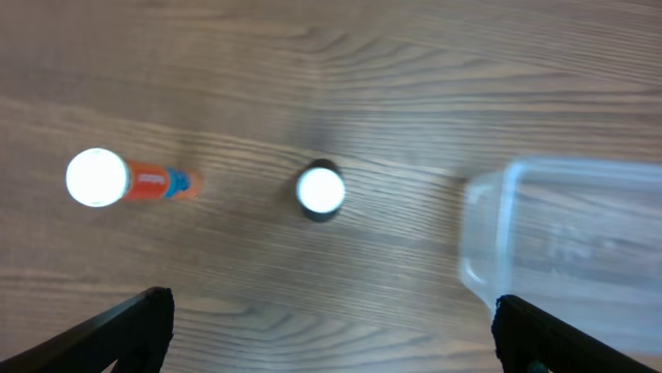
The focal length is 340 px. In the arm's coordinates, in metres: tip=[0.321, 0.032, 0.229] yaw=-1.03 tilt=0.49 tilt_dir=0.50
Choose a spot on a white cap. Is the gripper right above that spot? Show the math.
White cap: pixel (97, 171)
Where the gripper would land: (325, 230)
Offset right in the picture: about -0.134 m
Offset up in the picture: about 0.045 m
Picture right, in the arm's axes = (cos(yaw), sin(yaw)) = (cos(-1.03), sin(-1.03)) = (0.515, -0.857)
Picture up, in the arm's axes = (-sin(yaw), cos(yaw)) = (0.857, 0.515)
Move = offset right * picture right + offset up * picture up = -0.134 * (0.515, -0.857) + 0.045 * (0.857, 0.515) = (-0.030, 0.138) m
New position = tip + move = (0.321, 0.032) + (-0.030, 0.138) = (0.291, 0.170) m
Length of the move = sqrt((-0.030)^2 + 0.138^2) = 0.141 m
Lined up (within 0.02 m)? 0.141 >= 0.02, so no
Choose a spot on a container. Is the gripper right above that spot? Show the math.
Container: pixel (562, 245)
Where the gripper would land: (325, 230)
Offset right in the picture: about 0.237 m
Offset up in the picture: about -0.012 m
Picture right, in the arm's axes = (cos(yaw), sin(yaw)) = (cos(-1.03), sin(-1.03)) = (0.515, -0.857)
Picture up, in the arm's axes = (-sin(yaw), cos(yaw)) = (0.857, 0.515)
Move = offset right * picture right + offset up * picture up = 0.237 * (0.515, -0.857) + (-0.012) * (0.857, 0.515) = (0.112, -0.209) m
New position = tip + move = (0.321, 0.032) + (0.112, -0.209) = (0.433, -0.177) m
Length of the move = sqrt(0.112^2 + (-0.209)^2) = 0.237 m
Lined up (within 0.02 m)? 0.237 >= 0.02, so no
